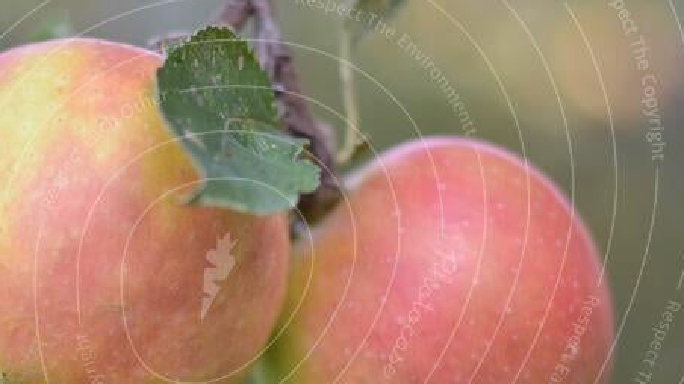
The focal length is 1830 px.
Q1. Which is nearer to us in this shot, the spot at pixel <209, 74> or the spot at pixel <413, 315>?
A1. the spot at pixel <209, 74>

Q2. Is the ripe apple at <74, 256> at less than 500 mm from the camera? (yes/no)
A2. yes

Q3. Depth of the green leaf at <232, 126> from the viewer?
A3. approximately 300 mm

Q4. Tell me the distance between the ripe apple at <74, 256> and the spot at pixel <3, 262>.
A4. approximately 13 mm

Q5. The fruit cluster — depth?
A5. approximately 320 mm

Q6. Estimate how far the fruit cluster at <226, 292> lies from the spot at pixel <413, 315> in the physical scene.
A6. approximately 47 mm

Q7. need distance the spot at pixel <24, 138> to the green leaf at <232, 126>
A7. approximately 39 mm

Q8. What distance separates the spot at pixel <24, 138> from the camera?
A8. approximately 316 mm

